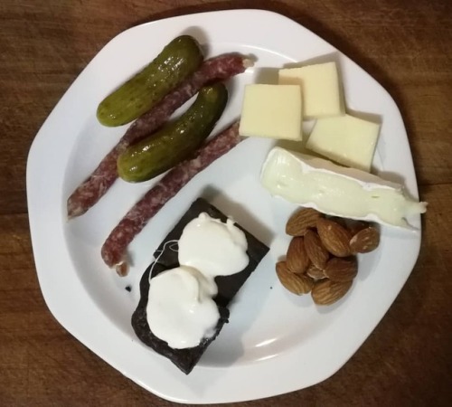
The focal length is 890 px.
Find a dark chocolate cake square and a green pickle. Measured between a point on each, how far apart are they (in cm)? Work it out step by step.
Dark chocolate cake square: pixel (221, 281), depth ≈ 52.0 cm
Green pickle: pixel (174, 137), depth ≈ 50.3 cm
Difference in the image plane ≈ 8.7 cm
Depth difference = 52.0 − 50.3 = 1.7 cm
Distance = √(difference in the image plane² + depth difference²) = √(8.7² + 1.7²) = 8.9 cm
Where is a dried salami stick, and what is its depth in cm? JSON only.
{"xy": [150, 125], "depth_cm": 51.6}
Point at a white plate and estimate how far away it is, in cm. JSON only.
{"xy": [228, 186], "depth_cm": 53.5}
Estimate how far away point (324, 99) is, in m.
0.50
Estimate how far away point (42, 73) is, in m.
0.53
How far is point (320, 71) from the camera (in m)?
0.50
